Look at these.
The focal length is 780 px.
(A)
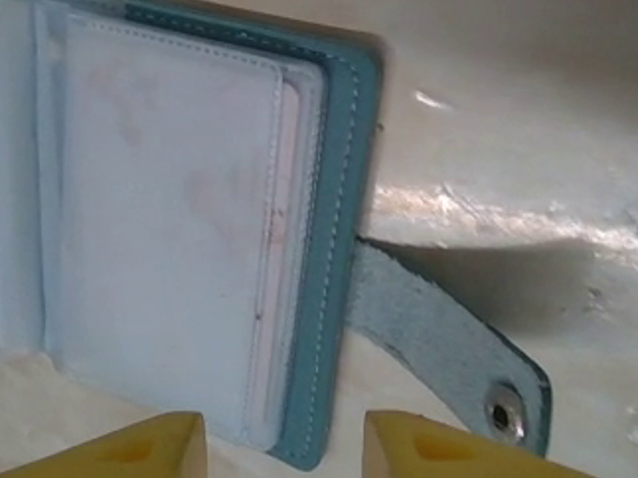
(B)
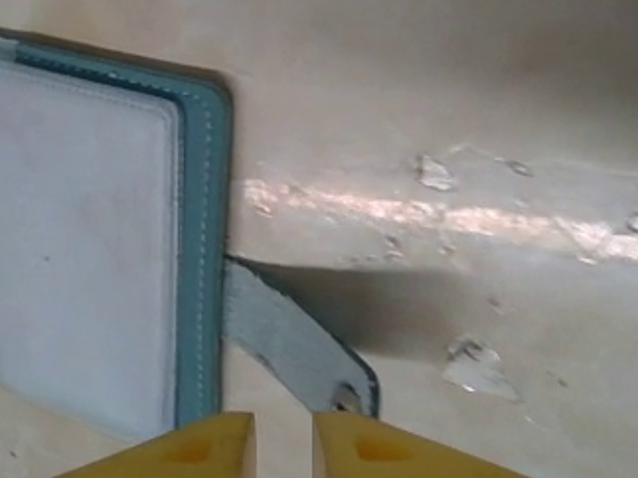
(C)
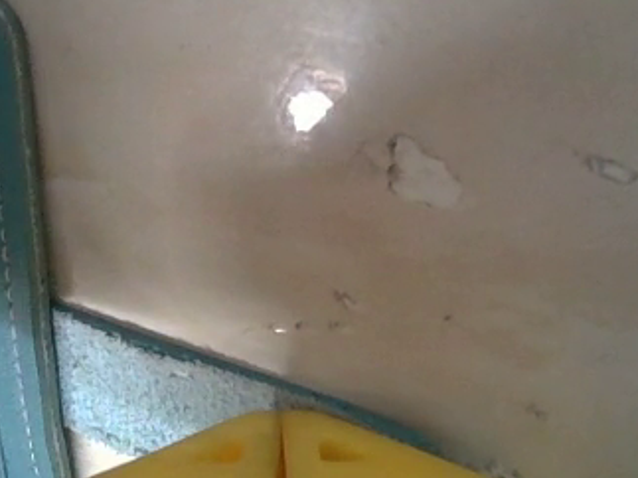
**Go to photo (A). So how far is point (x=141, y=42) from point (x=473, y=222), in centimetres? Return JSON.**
{"value_cm": 7.6}

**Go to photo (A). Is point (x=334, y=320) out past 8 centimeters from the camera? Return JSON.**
{"value": true}

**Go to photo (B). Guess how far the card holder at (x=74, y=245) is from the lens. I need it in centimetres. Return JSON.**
{"value_cm": 18.7}

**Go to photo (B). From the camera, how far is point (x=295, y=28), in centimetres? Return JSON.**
{"value_cm": 14.9}

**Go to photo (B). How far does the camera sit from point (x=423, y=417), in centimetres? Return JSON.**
{"value_cm": 17.5}

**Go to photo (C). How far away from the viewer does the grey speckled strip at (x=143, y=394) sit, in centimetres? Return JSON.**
{"value_cm": 10.4}

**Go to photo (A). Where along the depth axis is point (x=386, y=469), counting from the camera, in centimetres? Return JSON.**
{"value_cm": 7.9}

